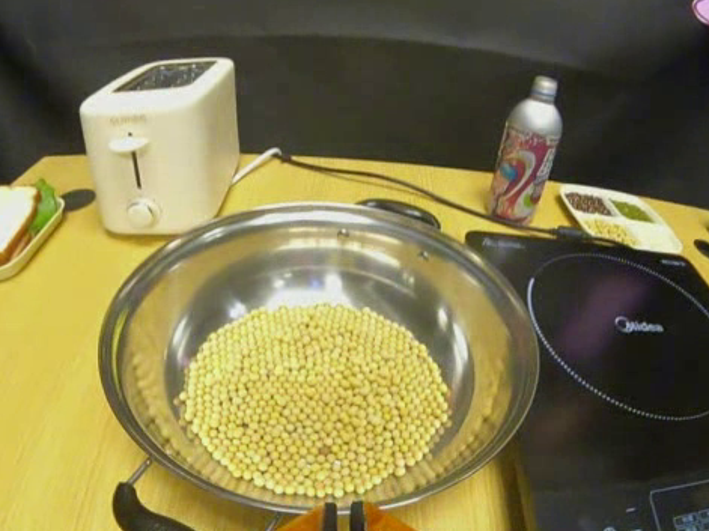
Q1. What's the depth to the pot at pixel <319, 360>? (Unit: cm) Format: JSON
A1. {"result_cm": 31.5}

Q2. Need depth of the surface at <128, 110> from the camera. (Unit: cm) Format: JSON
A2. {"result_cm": 36.2}

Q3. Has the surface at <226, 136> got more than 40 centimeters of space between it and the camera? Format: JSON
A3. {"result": true}

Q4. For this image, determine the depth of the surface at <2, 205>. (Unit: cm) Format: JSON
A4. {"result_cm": 41.2}

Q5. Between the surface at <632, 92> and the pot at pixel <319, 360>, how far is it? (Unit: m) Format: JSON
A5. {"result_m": 0.706}

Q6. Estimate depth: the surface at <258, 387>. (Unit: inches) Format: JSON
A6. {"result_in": 11.5}

